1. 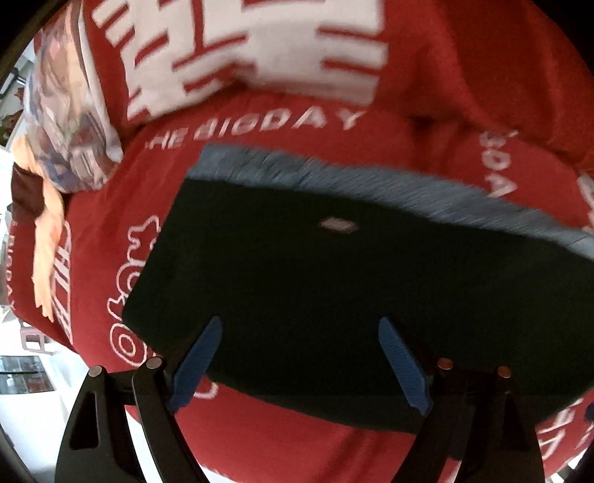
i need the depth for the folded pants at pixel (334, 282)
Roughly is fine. 15 centimetres.
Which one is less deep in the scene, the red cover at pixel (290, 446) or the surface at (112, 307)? The red cover at pixel (290, 446).
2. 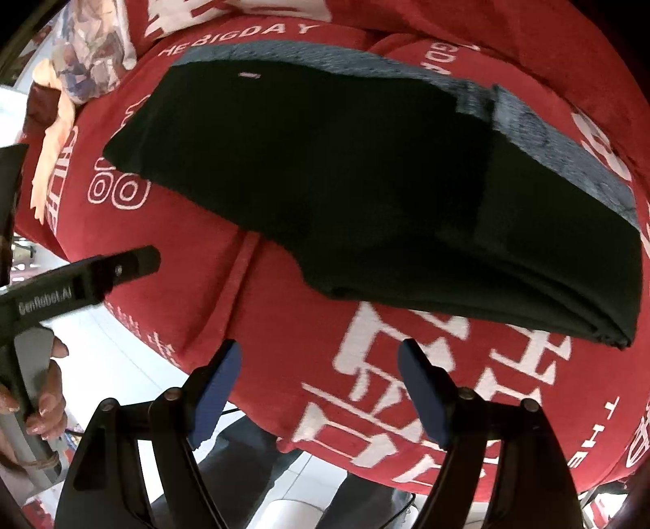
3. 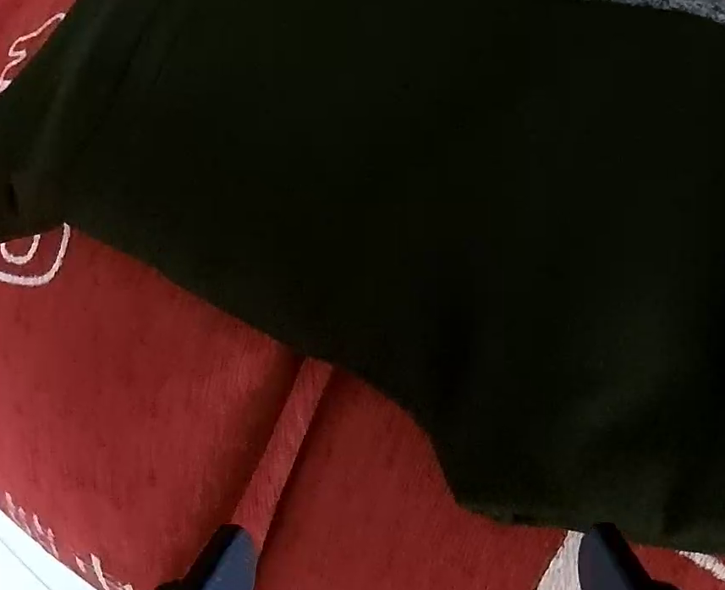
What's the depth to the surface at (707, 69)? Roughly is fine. 14 centimetres.
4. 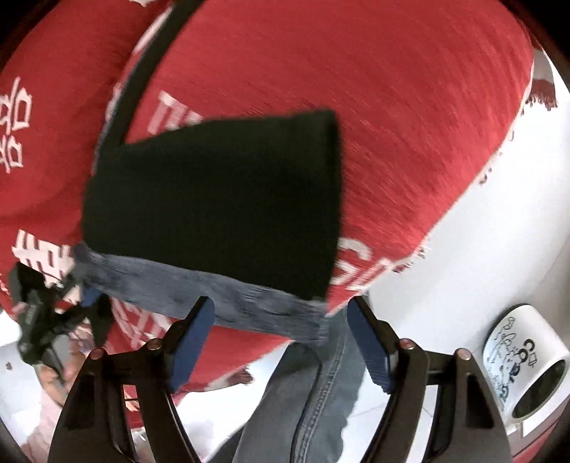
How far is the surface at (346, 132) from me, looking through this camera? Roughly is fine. 11 centimetres.
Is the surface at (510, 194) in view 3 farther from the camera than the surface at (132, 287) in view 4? No.
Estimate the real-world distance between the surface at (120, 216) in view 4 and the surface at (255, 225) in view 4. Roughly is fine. 14 centimetres.
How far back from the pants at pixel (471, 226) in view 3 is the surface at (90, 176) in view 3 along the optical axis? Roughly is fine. 4 centimetres.
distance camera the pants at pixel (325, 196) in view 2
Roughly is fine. 17 centimetres.
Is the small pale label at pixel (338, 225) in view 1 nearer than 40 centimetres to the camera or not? Yes.
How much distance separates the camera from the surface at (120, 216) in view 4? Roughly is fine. 17 centimetres.
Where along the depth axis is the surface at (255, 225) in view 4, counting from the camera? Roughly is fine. 13 centimetres.
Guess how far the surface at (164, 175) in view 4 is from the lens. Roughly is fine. 14 centimetres.
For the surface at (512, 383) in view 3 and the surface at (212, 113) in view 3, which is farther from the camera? The surface at (212, 113) in view 3.
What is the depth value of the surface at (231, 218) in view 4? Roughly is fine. 14 centimetres.
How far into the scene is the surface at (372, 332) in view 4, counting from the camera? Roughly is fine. 8 centimetres.
